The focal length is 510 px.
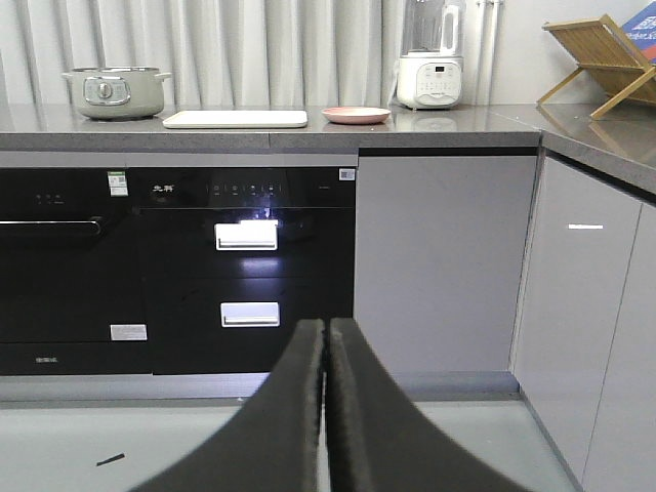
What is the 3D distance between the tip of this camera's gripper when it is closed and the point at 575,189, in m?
1.138

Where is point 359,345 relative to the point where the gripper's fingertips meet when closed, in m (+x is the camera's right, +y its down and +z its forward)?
(0.007, -0.007, -0.019)

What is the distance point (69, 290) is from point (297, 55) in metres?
1.048

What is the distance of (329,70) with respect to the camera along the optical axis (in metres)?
1.795

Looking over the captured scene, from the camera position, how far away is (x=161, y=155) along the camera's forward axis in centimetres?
127.9

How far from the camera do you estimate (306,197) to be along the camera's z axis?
1325 mm

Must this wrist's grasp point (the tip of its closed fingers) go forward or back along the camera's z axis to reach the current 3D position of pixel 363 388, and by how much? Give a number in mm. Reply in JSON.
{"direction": "back", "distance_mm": 35}

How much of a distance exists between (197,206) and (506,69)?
1.209 metres

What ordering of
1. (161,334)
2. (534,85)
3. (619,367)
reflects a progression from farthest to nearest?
(534,85)
(161,334)
(619,367)

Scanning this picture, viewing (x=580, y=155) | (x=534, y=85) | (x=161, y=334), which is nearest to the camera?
(x=580, y=155)

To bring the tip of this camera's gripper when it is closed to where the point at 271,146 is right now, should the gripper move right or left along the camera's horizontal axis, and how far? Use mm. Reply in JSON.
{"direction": "left", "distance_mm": 137}

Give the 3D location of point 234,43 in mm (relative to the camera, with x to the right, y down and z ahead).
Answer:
(-323, -656, 1794)

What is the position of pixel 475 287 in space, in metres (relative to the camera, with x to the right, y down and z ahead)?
(0.415, 0.162, 1.417)

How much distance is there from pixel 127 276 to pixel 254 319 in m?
0.366

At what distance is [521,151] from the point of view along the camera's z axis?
4.230 feet

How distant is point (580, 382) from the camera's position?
1.107 m

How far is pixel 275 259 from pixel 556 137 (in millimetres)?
764

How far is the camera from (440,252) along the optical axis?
54.28 inches

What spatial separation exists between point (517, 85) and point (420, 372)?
3.543 feet

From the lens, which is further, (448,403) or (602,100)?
(602,100)

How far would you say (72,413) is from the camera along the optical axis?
1511 millimetres

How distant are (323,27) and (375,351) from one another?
110.1 cm

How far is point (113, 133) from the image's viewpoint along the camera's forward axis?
125.3 centimetres

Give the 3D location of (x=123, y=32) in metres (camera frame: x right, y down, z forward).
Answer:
(-0.700, -0.684, 1.769)

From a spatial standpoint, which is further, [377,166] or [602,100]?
[602,100]

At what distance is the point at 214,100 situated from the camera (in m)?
1.853

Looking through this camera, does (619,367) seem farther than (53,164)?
No
